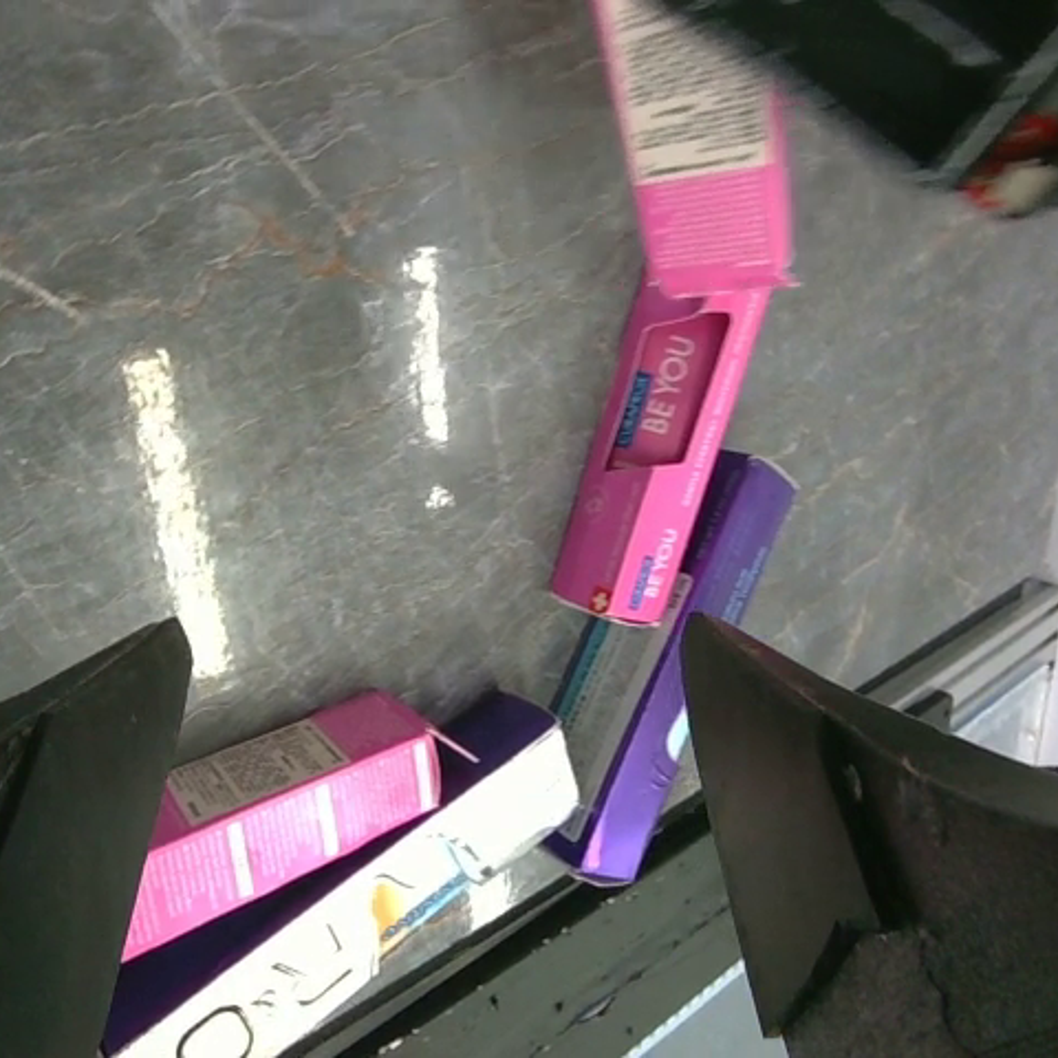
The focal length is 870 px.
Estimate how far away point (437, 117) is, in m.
0.288
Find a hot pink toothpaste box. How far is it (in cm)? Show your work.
Position in the image: (697, 109)
Edges: (626, 156), (782, 124)
Size in pixels = √((782 - 626)² + (156 - 124)²) = 159 px
Real size ≈ 3.8 cm
Depth = focal length × real size / size in pixels = 870 × 3.8 / 159 = 20.8 cm
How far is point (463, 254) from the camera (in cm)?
30.6
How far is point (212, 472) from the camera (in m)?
0.272
